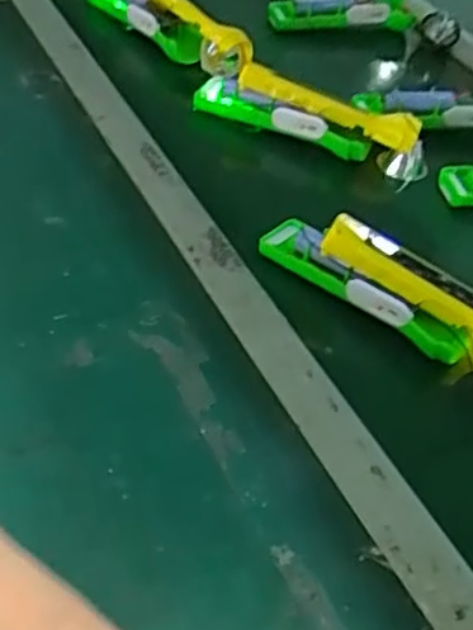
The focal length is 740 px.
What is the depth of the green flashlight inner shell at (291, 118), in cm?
65.9
